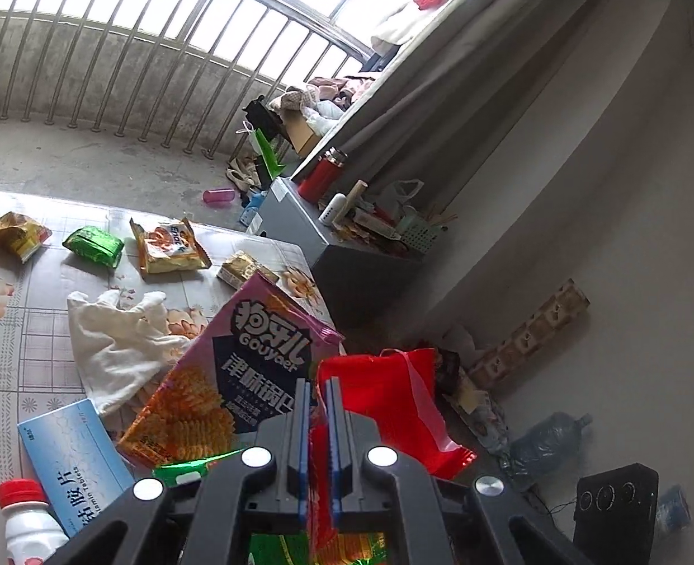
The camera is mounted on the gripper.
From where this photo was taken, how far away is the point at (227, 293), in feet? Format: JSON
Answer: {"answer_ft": 1.5}
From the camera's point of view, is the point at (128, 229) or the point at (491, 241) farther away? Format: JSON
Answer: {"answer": "point at (491, 241)"}
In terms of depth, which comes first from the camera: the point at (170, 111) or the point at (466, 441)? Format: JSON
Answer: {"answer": "point at (466, 441)"}
